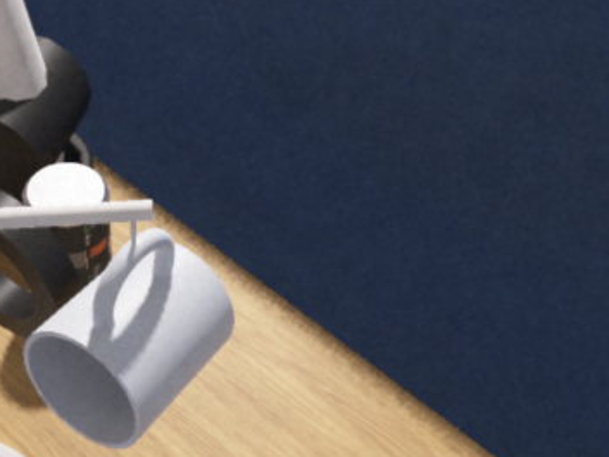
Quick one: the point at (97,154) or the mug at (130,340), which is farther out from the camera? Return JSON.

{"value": "point at (97,154)"}

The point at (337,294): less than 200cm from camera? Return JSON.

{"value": true}

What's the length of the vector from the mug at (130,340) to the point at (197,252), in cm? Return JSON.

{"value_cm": 40.7}

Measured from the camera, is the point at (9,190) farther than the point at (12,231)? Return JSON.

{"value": true}

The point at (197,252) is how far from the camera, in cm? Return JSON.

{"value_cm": 78.8}

